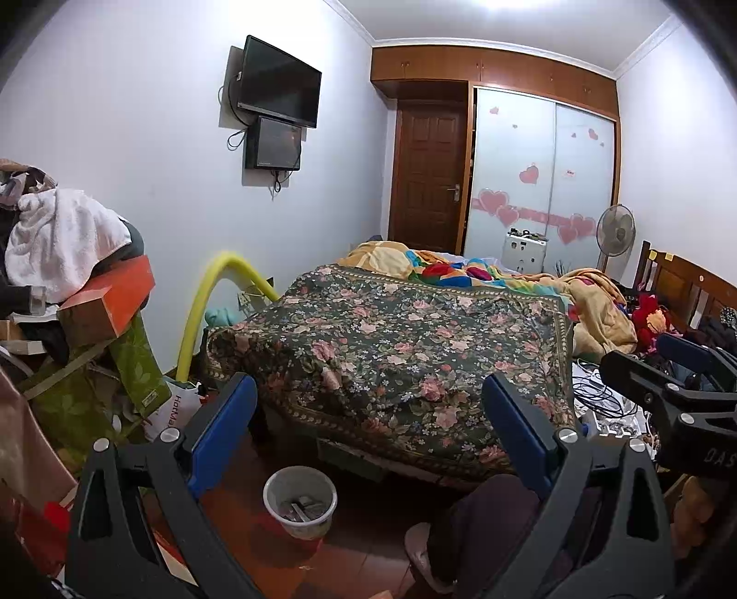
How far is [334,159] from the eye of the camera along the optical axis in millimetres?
2018

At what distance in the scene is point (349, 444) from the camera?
0.59 meters

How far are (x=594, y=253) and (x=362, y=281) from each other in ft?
7.66

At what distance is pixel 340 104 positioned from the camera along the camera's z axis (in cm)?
185.2

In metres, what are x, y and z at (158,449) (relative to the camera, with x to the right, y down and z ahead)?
(-0.070, 0.050, 0.064)

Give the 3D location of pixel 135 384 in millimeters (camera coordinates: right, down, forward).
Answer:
(-571, 213, 491)

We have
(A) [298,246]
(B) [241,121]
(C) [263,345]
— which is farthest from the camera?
(A) [298,246]

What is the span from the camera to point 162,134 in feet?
2.45

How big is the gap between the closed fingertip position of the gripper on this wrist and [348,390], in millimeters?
483

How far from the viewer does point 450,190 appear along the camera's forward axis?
2.88m

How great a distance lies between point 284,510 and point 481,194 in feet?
8.35

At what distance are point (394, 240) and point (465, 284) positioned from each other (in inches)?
94.04

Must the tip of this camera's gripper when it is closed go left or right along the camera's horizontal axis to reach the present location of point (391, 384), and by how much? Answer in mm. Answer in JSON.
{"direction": "right", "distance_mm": 49}

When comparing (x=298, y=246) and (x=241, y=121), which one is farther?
(x=298, y=246)

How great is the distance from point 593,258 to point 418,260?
1979 millimetres

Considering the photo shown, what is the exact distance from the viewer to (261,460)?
804mm

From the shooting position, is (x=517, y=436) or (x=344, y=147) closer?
(x=517, y=436)

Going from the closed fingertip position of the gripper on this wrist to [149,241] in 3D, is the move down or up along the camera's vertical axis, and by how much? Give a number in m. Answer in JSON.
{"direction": "up", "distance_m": 0.254}

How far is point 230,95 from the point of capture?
0.94 meters

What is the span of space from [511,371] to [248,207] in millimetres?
1389

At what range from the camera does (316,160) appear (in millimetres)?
1800

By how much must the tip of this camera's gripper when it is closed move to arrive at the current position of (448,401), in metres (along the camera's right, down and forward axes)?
(0.170, 0.187, 0.430)

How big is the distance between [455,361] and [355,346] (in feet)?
0.81

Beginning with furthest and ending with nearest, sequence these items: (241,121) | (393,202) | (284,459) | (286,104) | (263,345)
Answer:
1. (393,202)
2. (286,104)
3. (241,121)
4. (284,459)
5. (263,345)

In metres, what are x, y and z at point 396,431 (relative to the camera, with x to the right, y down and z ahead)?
(0.058, 0.281, 0.548)

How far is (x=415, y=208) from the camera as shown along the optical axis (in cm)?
310.1

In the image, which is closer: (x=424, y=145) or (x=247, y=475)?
(x=247, y=475)
